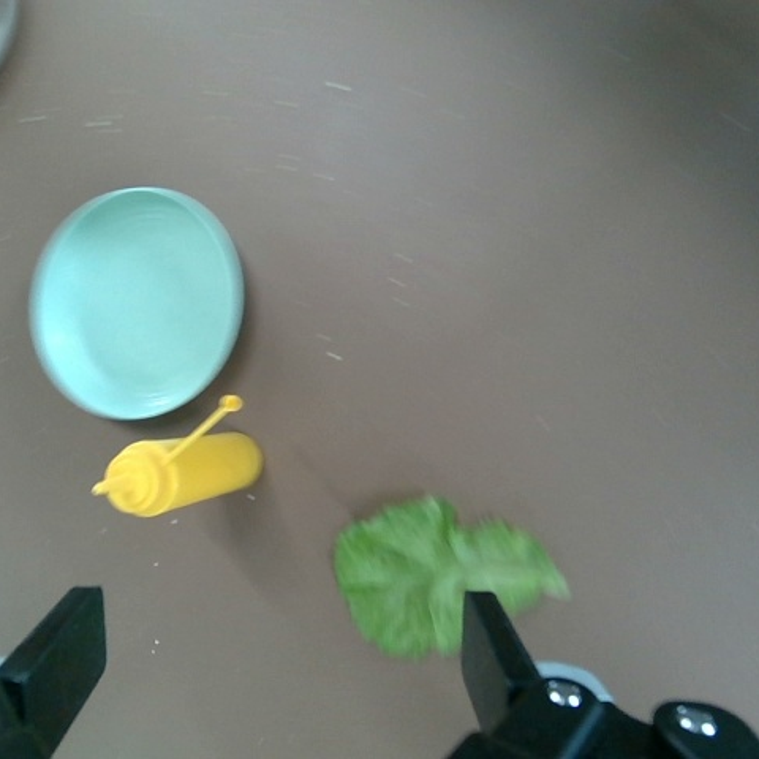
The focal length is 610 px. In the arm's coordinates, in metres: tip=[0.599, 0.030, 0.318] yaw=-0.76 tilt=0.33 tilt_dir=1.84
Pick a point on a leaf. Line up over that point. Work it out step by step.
Leaf: pixel (408, 562)
Where the gripper would land: (429, 478)
Offset right in the image ≈ -0.016 m
Offset up in the image ≈ -0.063 m
Image right, in the arm's axes = (cos(yaw), sin(yaw)) = (cos(-0.76), sin(-0.76)) = (0.725, -0.689)
Image up, in the arm's axes = (-sin(yaw), cos(yaw)) = (0.689, 0.725)
Move = offset right × image right + offset up × image up = -0.016 × (0.725, -0.689) + (-0.063) × (0.689, 0.725) = (-0.055, -0.035) m
Goal = tip + move = (0.599, 0.030) + (-0.055, -0.035) = (0.544, -0.005) m
Length of the move = √((-0.055)² + (-0.035)²) = 0.065 m
Lined up before moving (within 0.02 m)? 0.065 ≥ 0.02, so no
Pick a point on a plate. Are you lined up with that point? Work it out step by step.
Plate: pixel (138, 288)
Where the gripper would land: (429, 478)
Offset right in the image ≈ -0.252 m
Offset up in the image ≈ 0.163 m
Image right, in the arm's axes = (cos(yaw), sin(yaw)) = (cos(-0.76), sin(-0.76)) = (0.725, -0.689)
Image up, in the arm's axes = (-sin(yaw), cos(yaw)) = (0.689, 0.725)
Move = offset right × image right + offset up × image up = -0.252 × (0.725, -0.689) + 0.163 × (0.689, 0.725) = (-0.070, 0.292) m
Goal = tip + move = (0.599, 0.030) + (-0.070, 0.292) = (0.529, 0.322) m
Length of the move = √((-0.070)² + 0.292²) = 0.300 m
Lined up (within 0.02 m)? 0.300 ≥ 0.02, so no
